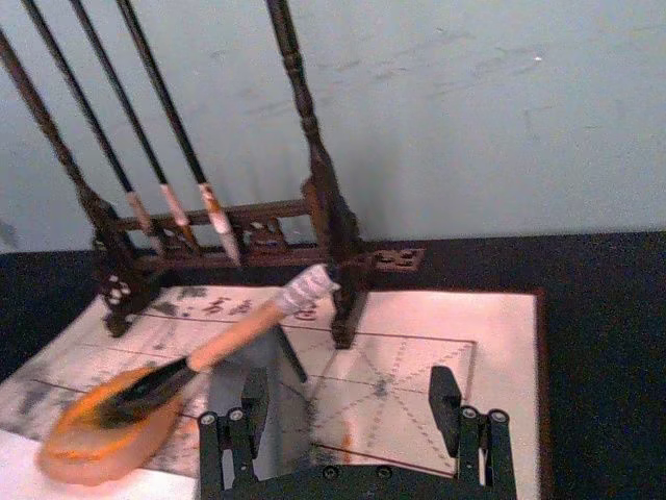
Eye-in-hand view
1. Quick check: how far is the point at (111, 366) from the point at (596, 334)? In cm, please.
40
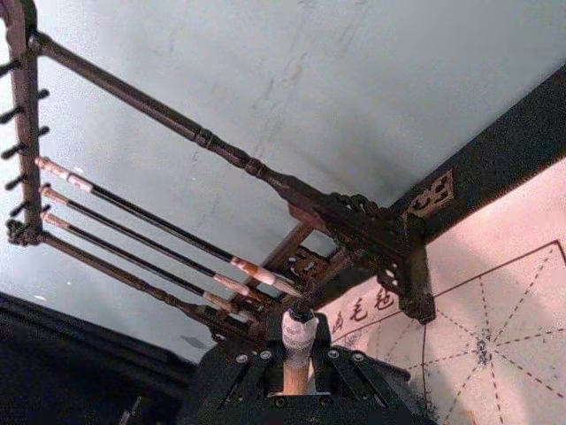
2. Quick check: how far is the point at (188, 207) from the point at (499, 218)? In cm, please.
38
